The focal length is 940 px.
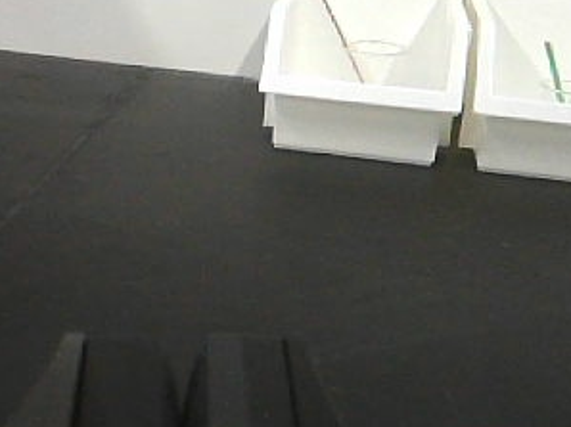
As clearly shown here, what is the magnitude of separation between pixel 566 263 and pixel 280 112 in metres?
0.251

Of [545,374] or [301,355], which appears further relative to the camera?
[545,374]

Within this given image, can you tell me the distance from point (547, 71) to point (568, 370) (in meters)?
0.482

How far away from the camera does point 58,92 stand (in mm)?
849

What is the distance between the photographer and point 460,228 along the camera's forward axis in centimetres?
66.0

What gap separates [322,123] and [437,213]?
0.429 feet

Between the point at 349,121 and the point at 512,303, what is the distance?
23.8 centimetres

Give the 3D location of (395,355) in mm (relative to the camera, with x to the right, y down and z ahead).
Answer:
(56, 72, 499)

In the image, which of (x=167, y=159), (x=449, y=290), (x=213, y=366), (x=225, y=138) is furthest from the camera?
(x=225, y=138)

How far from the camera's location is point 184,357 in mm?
471

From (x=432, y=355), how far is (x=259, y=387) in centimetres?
41.1

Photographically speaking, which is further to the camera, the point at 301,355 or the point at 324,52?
the point at 324,52

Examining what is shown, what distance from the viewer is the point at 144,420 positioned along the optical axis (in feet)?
0.326

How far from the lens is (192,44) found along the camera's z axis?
952mm

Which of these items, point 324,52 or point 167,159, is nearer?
point 167,159

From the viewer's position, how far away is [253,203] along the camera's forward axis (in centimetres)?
66.3

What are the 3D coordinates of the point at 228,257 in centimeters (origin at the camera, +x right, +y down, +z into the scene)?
(-3.4, 2.7, 58.2)

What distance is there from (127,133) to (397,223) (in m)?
0.245

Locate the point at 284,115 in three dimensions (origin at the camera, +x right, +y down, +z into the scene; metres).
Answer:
(0.000, -0.079, 0.760)

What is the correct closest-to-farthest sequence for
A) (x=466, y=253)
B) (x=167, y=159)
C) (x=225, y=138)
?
1. (x=466, y=253)
2. (x=167, y=159)
3. (x=225, y=138)

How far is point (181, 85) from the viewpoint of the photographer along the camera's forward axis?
0.913 metres

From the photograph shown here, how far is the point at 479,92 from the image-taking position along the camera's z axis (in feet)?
2.382

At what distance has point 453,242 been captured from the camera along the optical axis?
2.094 feet
